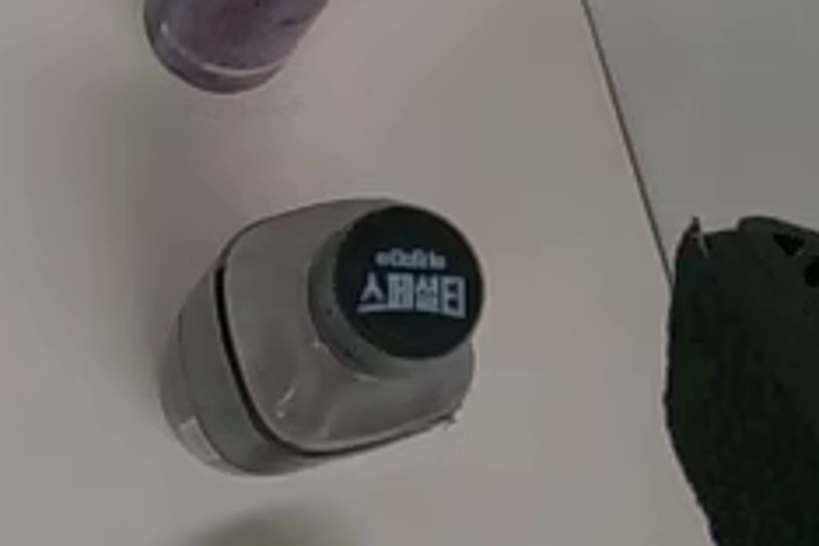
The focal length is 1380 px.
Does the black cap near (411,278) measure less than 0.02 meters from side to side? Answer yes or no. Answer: No
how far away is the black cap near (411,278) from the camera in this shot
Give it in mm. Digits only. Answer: 327
